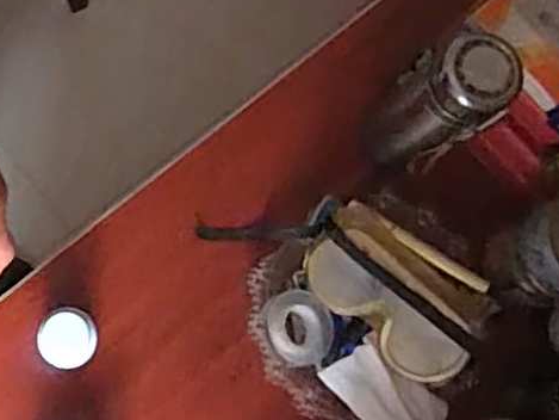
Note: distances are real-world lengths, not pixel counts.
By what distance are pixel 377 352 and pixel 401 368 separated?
23mm

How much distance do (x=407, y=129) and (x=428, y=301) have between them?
14.4cm

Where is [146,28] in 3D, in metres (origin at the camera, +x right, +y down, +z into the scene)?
(-0.305, -0.412, 1.689)

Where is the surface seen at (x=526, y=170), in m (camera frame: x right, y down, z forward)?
(0.229, -0.039, 0.785)

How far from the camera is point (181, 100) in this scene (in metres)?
1.647

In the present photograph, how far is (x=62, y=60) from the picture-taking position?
163.9 centimetres

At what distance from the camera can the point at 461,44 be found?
0.615 metres

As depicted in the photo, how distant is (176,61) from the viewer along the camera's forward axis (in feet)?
5.502

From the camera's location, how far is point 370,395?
69.5cm

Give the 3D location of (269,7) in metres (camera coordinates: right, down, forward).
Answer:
(-0.028, -0.447, 1.697)

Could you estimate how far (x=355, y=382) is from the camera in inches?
27.36

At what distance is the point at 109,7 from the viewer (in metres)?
1.693

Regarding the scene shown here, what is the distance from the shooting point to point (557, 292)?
72.0cm

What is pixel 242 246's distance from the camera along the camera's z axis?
0.738 metres

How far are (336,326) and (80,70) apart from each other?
112.6 cm
